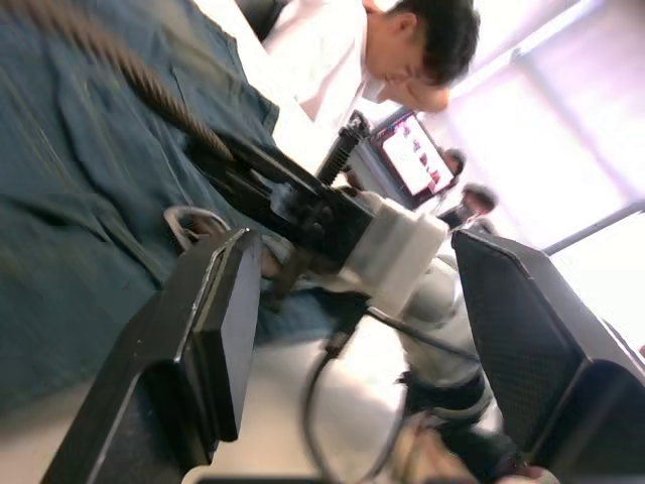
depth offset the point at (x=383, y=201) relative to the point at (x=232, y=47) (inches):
-13.4
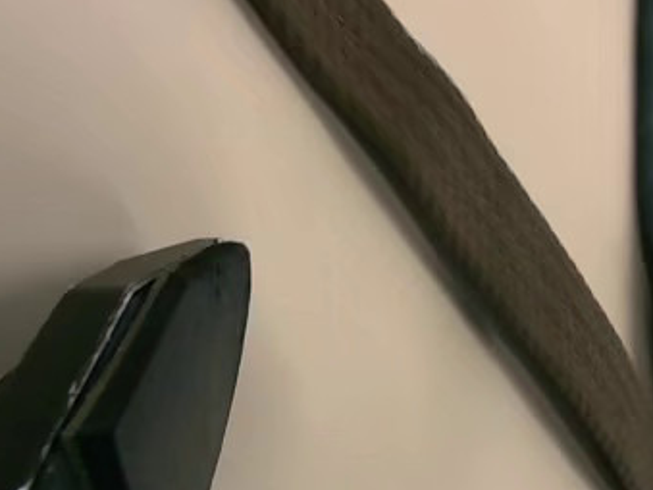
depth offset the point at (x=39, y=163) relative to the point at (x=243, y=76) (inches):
-1.1
